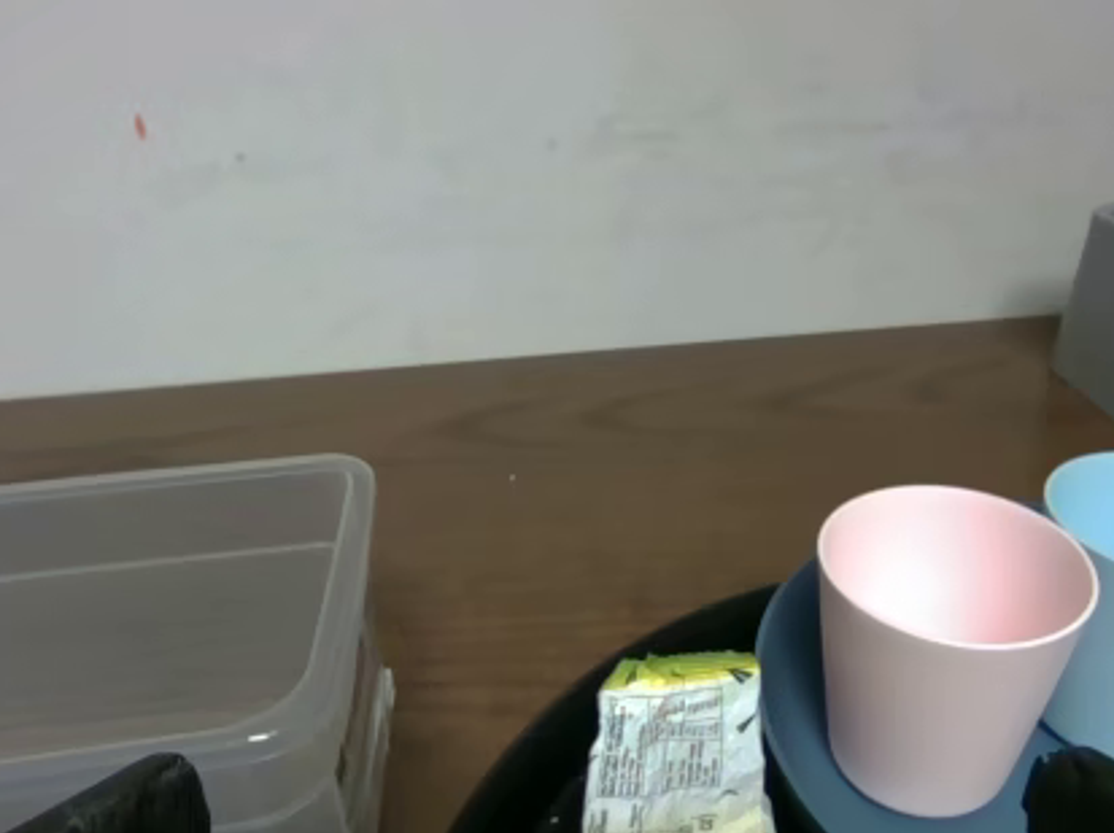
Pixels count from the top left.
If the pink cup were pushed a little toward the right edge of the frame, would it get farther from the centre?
Yes.
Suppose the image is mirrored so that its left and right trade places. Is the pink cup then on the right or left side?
Left.
